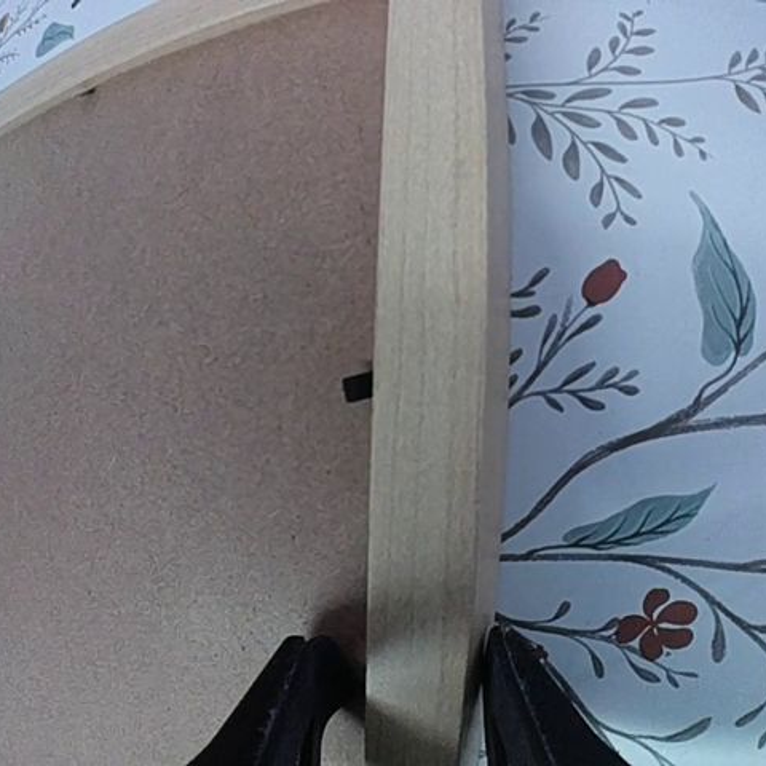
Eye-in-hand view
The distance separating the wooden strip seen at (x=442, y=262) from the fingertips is 7 cm.
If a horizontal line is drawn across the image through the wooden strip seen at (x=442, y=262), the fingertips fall below it.
